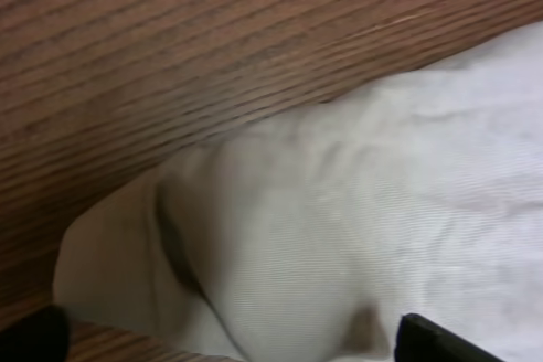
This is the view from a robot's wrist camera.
### Sideways move to line up with the pale cloth at (x=390, y=204), please.
a: 56 millimeters to the left
b: 56 millimeters to the right
b: 56 millimeters to the right

### what's the forward distance to the pale cloth at (x=390, y=204) from the fingertips along the gripper's axis
a: 43 millimeters
b: 30 millimeters
a: 43 millimeters

